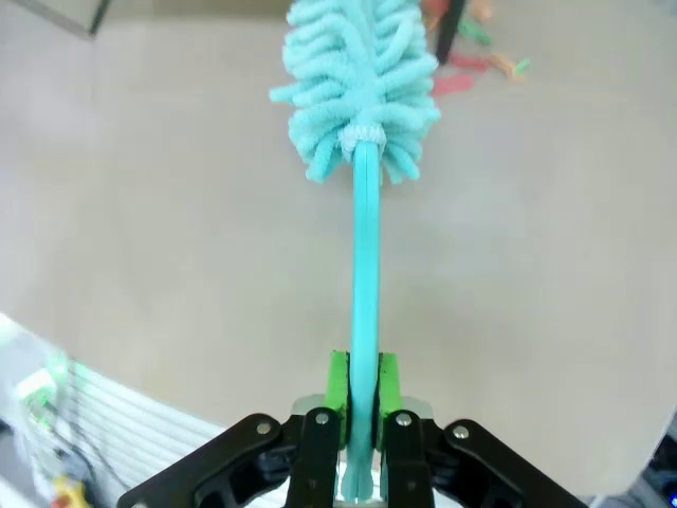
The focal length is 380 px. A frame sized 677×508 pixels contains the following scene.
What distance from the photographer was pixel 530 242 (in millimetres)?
306

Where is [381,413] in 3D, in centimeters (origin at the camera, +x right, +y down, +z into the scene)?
(1.4, 4.7, 11.2)

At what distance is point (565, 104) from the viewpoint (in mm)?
287

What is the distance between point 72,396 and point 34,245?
34.5 cm

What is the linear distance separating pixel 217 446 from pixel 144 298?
0.31 m

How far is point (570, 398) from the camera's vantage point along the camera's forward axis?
1.036ft

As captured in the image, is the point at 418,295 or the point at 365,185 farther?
the point at 418,295

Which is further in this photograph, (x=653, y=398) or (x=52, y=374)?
(x=52, y=374)

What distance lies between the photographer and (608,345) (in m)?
0.30

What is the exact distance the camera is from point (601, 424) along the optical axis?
314 mm

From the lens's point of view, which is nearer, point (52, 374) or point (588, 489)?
point (588, 489)

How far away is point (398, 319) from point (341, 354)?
198mm

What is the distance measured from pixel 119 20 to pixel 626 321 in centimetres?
64.1

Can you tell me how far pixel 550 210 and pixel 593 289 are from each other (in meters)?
0.09

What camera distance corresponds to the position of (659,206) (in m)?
0.28

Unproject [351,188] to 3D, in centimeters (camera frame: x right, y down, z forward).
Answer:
(1.2, -6.3, 31.9)

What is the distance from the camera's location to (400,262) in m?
0.32

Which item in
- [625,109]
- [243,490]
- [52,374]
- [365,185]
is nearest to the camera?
[243,490]

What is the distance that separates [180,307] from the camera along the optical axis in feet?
1.15

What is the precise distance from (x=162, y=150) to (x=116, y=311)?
0.18 meters

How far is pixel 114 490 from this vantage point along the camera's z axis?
57.5 cm

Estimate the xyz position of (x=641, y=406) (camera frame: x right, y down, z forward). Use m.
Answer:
(0.339, 0.160, 0.306)

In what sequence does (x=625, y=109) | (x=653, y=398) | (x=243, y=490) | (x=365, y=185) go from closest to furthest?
(x=243, y=490)
(x=365, y=185)
(x=625, y=109)
(x=653, y=398)
